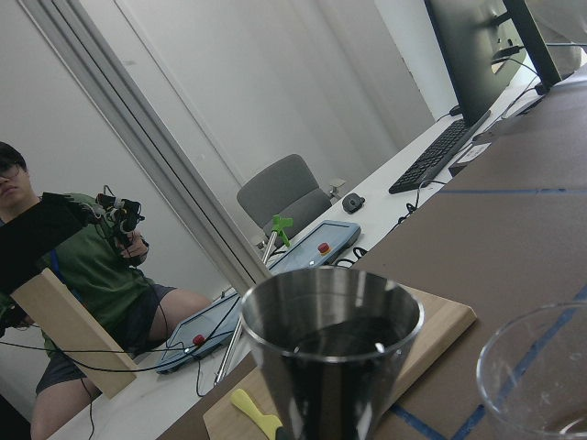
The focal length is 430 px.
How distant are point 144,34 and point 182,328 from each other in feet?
6.26

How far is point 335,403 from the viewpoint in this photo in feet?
0.57

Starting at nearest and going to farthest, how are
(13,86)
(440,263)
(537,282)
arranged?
(537,282) → (440,263) → (13,86)

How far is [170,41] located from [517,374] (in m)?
2.70

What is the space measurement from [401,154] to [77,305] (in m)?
1.19

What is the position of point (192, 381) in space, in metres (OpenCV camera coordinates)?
(-0.238, 0.373, 0.998)

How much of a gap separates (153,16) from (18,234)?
6.016 feet

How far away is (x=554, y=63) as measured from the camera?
1014mm

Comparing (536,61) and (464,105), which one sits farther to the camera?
(536,61)

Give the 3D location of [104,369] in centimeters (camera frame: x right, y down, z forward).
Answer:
(-53.0, 41.2, 118.9)

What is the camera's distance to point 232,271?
2.206 ft

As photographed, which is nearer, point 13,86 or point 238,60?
point 13,86

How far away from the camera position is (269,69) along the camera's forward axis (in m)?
2.72

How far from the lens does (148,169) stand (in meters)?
0.62

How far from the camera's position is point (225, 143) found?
8.639ft

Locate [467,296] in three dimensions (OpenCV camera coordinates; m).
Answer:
(0.214, 0.092, 0.527)

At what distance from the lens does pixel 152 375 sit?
46.12 inches

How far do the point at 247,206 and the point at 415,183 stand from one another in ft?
4.25

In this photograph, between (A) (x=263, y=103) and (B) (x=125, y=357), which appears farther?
(A) (x=263, y=103)

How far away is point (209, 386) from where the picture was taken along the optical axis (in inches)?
36.71

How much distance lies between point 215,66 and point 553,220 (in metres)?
2.40

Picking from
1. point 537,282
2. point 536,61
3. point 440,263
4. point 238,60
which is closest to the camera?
point 537,282

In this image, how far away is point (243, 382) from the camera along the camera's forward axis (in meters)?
0.62
